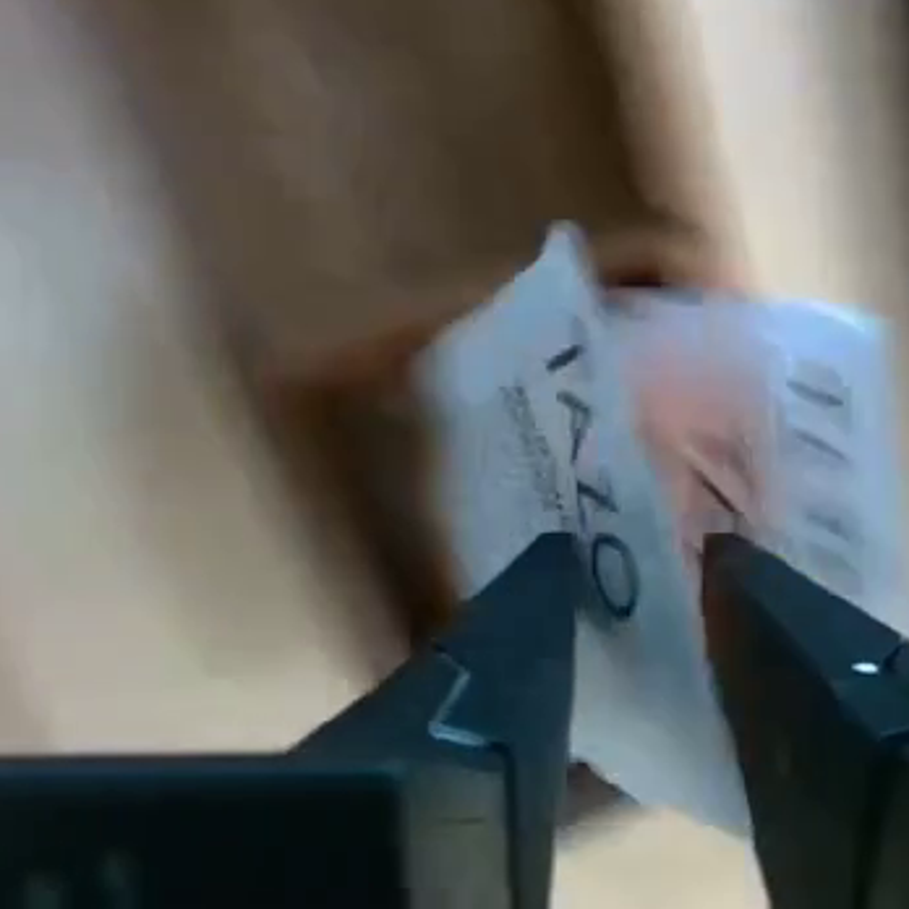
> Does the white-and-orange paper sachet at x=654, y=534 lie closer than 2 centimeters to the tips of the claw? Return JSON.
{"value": true}
